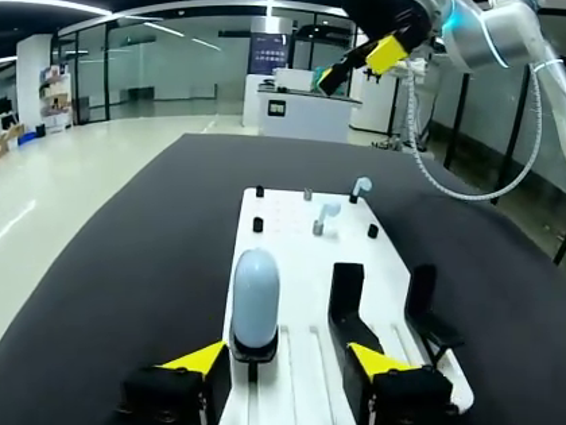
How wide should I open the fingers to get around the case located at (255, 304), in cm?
2.3 cm
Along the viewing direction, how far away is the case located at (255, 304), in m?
That's 0.134 m.
